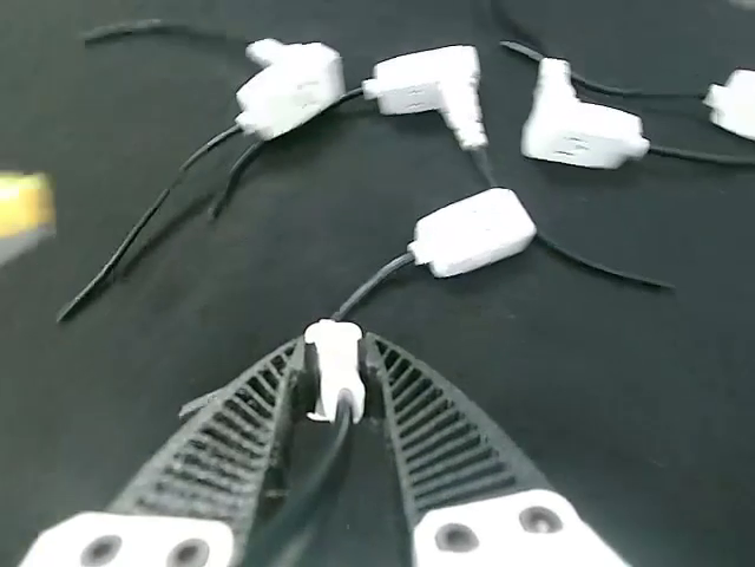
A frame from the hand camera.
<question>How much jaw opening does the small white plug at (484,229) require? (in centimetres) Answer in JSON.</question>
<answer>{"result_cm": 3.4}</answer>
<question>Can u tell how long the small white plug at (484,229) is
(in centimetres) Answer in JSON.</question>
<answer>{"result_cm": 5.8}</answer>
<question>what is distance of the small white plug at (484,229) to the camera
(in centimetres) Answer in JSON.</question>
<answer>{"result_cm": 25.9}</answer>
